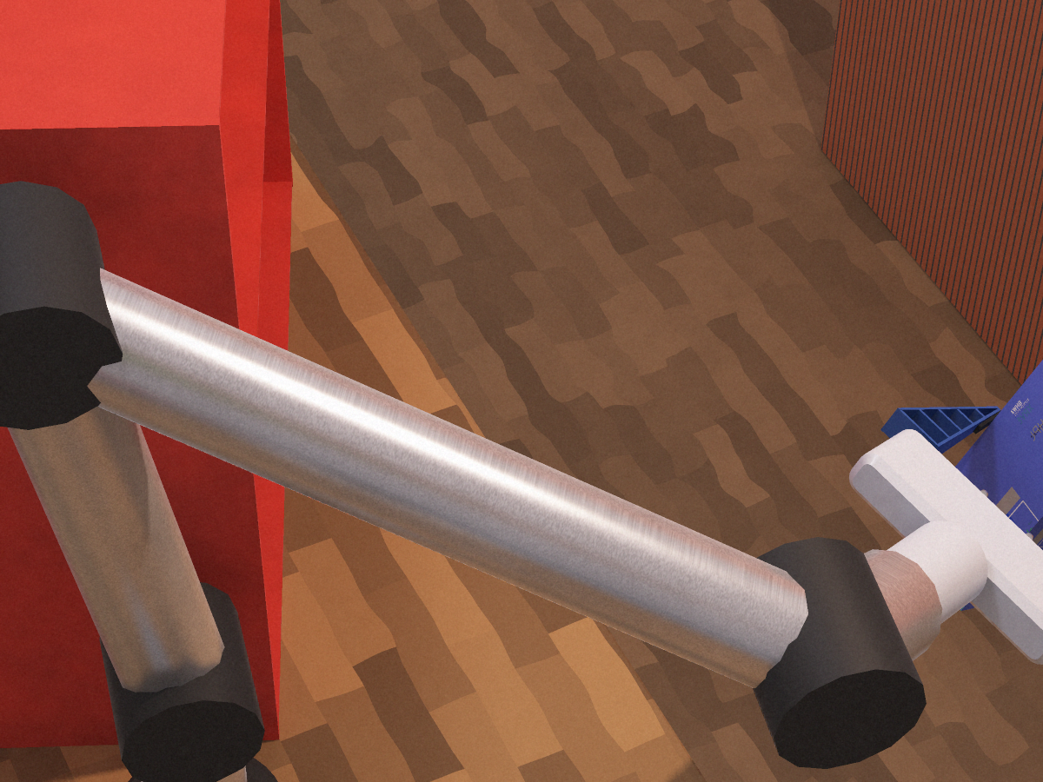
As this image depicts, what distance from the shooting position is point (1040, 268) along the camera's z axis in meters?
2.859

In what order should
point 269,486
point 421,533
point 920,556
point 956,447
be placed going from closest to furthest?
point 421,533
point 920,556
point 269,486
point 956,447

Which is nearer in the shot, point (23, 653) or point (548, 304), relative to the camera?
point (23, 653)

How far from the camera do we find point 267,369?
3.852ft

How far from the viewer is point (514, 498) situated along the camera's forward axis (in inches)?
47.14

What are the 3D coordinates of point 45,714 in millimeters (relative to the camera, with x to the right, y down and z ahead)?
(-288, 196, 1544)

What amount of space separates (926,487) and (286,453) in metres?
0.386

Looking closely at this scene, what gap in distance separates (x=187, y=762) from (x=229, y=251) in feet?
0.973

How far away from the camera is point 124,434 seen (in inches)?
48.21

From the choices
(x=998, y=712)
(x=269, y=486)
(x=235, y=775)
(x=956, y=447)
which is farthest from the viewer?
(x=956, y=447)

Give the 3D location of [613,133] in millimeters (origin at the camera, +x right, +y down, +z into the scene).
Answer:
(118, -332, 3285)

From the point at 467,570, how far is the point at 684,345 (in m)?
1.388

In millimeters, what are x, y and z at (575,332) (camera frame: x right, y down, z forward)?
(65, -70, 3039)

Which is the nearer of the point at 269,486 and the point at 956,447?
the point at 269,486

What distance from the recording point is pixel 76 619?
1478 mm

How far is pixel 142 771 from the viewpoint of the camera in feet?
4.531

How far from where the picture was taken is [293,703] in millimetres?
1593

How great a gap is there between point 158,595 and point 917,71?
185.3 cm

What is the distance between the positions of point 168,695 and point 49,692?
20.2 centimetres

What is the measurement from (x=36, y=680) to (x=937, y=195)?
1.741 metres

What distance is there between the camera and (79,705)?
5.049 ft

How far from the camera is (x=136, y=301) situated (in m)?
1.164
